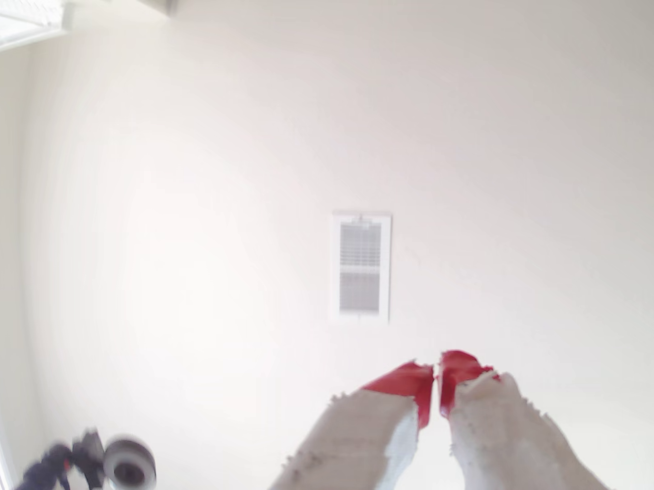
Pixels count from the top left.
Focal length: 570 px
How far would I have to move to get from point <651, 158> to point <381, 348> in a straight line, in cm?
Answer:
120.1 centimetres
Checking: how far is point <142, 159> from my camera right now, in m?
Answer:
1.947 metres
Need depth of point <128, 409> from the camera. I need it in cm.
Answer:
208.2 centimetres
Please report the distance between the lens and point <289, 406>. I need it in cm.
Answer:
199.2 centimetres
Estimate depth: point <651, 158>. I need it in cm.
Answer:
170.7 centimetres
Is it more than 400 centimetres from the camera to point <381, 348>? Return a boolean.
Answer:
false
